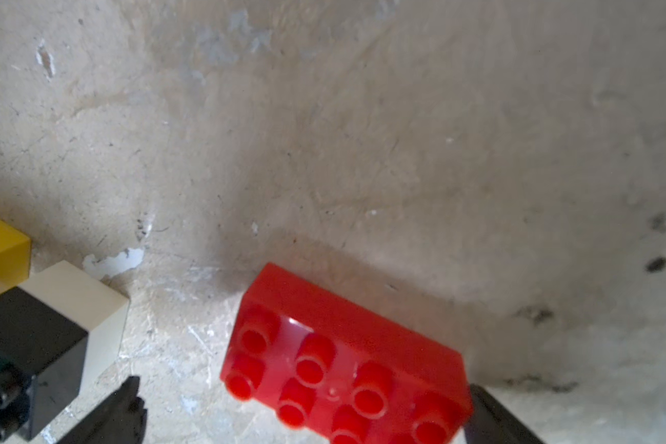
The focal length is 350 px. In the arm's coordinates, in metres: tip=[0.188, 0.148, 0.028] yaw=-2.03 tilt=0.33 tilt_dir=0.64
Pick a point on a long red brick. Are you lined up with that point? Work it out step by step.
Long red brick: pixel (343, 375)
Where the gripper would land: (298, 405)
Offset right in the image ≈ 0.012 m
Offset up in the image ≈ 0.010 m
Image right, in the arm's axes = (cos(yaw), sin(yaw)) = (cos(-2.03), sin(-2.03)) = (-0.443, -0.896)
Image up, in the arm's axes = (-sin(yaw), cos(yaw)) = (0.896, -0.443)
Move = offset right × image right + offset up × image up = 0.012 × (-0.443, -0.896) + 0.010 × (0.896, -0.443) = (0.004, -0.015) m
New position = tip + move = (0.188, 0.148) + (0.004, -0.015) = (0.192, 0.133) m
Distance to move = √(0.004² + (-0.015)²) = 0.016 m
Lined up (within 0.02 m)? 0.016 < 0.02, so yes
